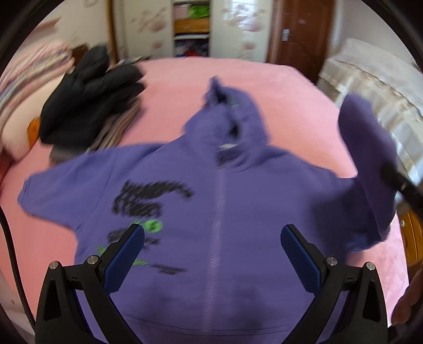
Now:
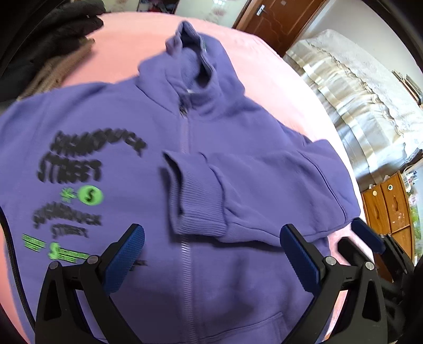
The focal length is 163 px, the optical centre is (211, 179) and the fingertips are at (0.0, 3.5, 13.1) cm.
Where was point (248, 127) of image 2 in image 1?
[275, 172]
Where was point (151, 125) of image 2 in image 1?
[196, 177]
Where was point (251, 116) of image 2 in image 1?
[277, 161]
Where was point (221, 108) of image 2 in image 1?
[251, 158]
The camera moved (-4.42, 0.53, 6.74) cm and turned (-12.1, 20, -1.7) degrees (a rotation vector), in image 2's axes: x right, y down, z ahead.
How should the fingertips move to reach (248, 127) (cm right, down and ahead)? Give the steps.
Match in image 1: (275, 172)
Lens distortion: small
With the camera's turn undone = (275, 172) rotated by (12.1, -20, 1.7) degrees = (217, 139)
Shift in x = 217 - 248 = -31 px
Pixels from centre = 217 - 211 = 6 px
Depth = (focal length * move right - pixels from centre * move ahead) / shift = (163 * (-4.42) - 6 * 6.74) / (-31) = (-720.46 - 40.44) / (-31) = -760.9 / (-31) = 24.5 cm
Right of the camera: about 5.9 cm
Down from the camera: about -8.3 cm
Offset = (right, down, depth) - fingertips = (5.9, -8.3, 24.5) - (0.0, 3.5, 13.1) = (5.9, -11.8, 11.4) cm
Between the fingers? no
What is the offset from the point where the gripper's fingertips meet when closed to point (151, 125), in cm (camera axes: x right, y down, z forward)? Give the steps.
Match in image 1: (196, 177)
Lens distortion: too large to triangulate
Estimated depth: about 17.8 cm
Right of the camera: about -7.2 cm
Down from the camera: about -6.5 cm
Offset = (right, down, depth) - fingertips = (-7.2, -6.5, 17.8) - (0.0, 3.5, 13.1) = (-7.2, -10.0, 4.7) cm
Between the fingers? no
